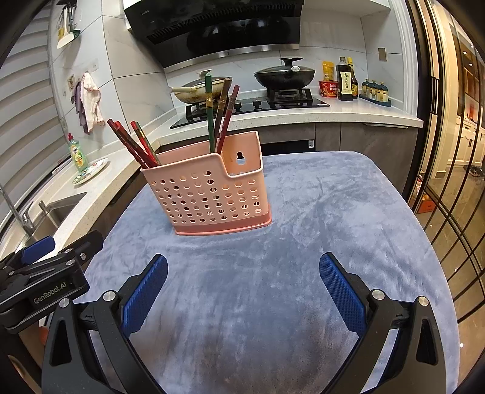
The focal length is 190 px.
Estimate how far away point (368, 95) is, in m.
0.862
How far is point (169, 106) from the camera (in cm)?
110.5
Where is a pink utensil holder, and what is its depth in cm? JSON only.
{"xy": [206, 193], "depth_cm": 27.4}
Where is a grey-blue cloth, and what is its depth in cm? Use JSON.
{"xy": [243, 315], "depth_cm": 20.4}
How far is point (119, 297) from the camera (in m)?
0.066
